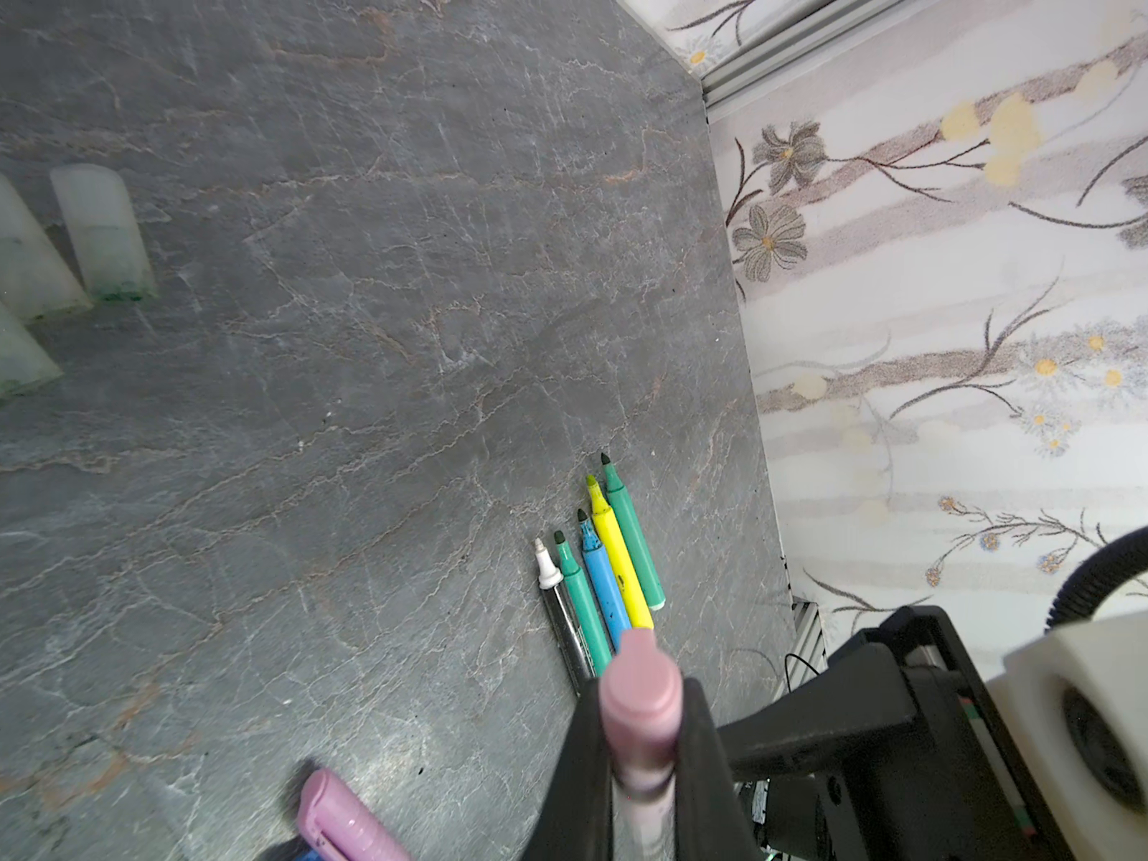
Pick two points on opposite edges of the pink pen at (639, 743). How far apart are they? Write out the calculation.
Real size ≈ 1.0 cm
Opposite edges: (608, 743), (676, 743)
Apparent size = 676 - 608 = 68 px
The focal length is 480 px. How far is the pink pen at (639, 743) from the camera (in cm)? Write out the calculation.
Depth = focal length * real size / apparent size = 480 * 1.0 / 68 = 7.1 cm
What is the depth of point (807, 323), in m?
0.685
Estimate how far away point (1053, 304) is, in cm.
54.6
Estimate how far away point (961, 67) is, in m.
0.551
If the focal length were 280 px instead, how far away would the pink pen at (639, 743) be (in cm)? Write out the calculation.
Depth = focal length * real size / apparent size = 280 * 1.0 / 68 = 4.1 cm
